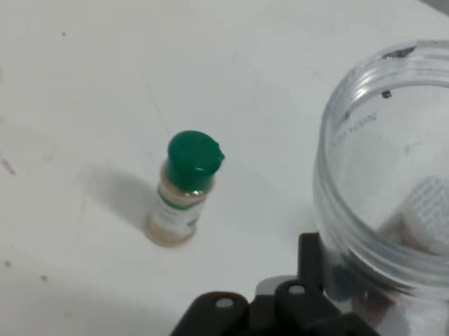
Prompt: I'm wondering whether the small green-capped spice bottle is less wide than 7 cm.
Response: Yes

